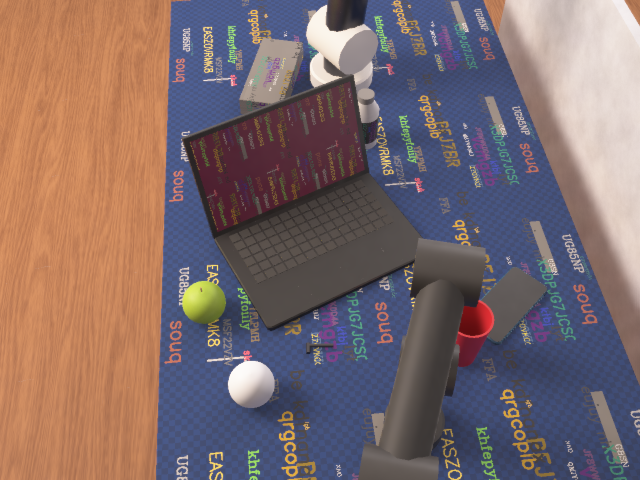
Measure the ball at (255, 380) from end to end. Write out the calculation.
Real span ≈ 6.4 cm
Endpoints: (235, 401), (267, 368)
Apparent span = √((267 - 235)² + (401 - 368)²) = 46 px
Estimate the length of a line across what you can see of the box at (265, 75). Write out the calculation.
Real span ≈ 9.4 cm
Endpoints: (250, 70), (293, 85)
Apparent span = √((293 - 250)² + (85 - 70)²) = 46 px
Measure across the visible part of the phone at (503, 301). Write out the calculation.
Real span ≈ 6.9 cm
Endpoints: (490, 289), (522, 318)
Apparent span = √((522 - 490)² + (318 - 289)²) = 43 px
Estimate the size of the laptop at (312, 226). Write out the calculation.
Real span ≈ 33.1 cm
Endpoints: (262, 107), (342, 296)
Apparent span = √((342 - 262)² + (296 - 107)²) = 205 px
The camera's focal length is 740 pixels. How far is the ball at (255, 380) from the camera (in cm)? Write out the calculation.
Distance from the camera = focal length · real span / apparent span = 740 · 6.4 / 46 = 103.0 cm
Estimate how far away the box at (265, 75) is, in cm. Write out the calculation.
Distance from the camera = focal length · real span / apparent span = 740 · 9.4 / 46 = 151.2 cm
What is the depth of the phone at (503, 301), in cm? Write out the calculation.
Distance from the camera = focal length · real span / apparent span = 740 · 6.9 / 43 = 118.7 cm
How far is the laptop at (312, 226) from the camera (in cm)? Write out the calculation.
Distance from the camera = focal length · real span / apparent span = 740 · 33.1 / 205 = 119.5 cm
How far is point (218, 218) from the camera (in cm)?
124.5
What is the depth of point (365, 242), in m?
1.25
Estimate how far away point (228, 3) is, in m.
1.69
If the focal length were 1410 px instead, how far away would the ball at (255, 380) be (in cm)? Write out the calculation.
Distance from the camera = focal length · real span / apparent span = 1410 · 6.4 / 46 = 196.2 cm
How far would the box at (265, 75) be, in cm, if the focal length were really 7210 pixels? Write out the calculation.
Distance from the camera = focal length · real span / apparent span = 7210 · 9.4 / 46 = 1473.3 cm
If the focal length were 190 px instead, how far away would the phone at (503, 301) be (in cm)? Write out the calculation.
Distance from the camera = focal length · real span / apparent span = 190 · 6.9 / 43 = 30.5 cm
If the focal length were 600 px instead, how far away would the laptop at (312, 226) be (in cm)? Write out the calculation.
Distance from the camera = focal length · real span / apparent span = 600 · 33.1 / 205 = 96.9 cm
